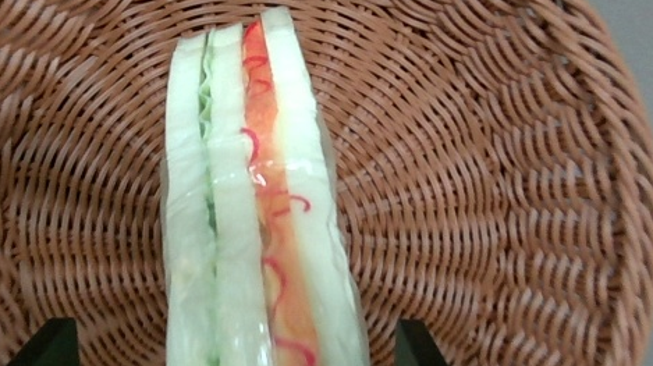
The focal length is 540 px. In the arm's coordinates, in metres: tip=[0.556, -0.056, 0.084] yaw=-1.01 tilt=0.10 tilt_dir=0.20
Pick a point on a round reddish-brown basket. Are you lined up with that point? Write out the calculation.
Round reddish-brown basket: at (501, 201)
Going straight down, the gripper lands at: (240, 329)
Gap right in the image ≈ 0.112 m
Gap up in the image ≈ 0.026 m
Image right, in the arm's axes = (cos(yaw), sin(yaw)) = (cos(-1.01), sin(-1.01)) = (0.532, -0.847)
Image up, in the arm's axes = (-sin(yaw), cos(yaw)) = (0.847, 0.532)
Move = gap right × image right + gap up × image up = 0.112 × (0.532, -0.847) + 0.026 × (0.847, 0.532) = (0.082, -0.081) m
Target = tip + move = (0.556, -0.056) + (0.082, -0.081) = (0.638, -0.137) m
Distance to move = √(0.082² + (-0.081)²) = 0.115 m
Lined up (within 0.02 m)? 0.115 ≥ 0.02, so no
